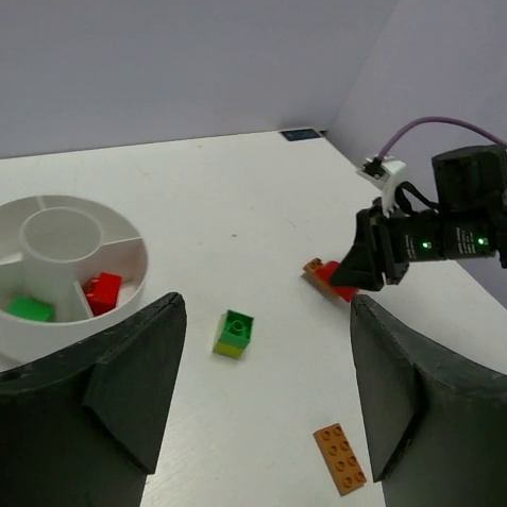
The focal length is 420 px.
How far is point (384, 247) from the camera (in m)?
0.485
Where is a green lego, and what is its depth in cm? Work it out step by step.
Location: (26, 307)
Opposite edges: (12, 303), (53, 317)
Apparent span = √((53 − 12)² + (317 − 303)²) = 43 px
Real span ≈ 3.5 cm
Depth = focal length × real span / apparent span = 420 × 3.5 / 43 = 34.2 cm
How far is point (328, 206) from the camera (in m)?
0.746
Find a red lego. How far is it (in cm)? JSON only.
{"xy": [101, 291], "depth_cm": 35.8}
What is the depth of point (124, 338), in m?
0.099
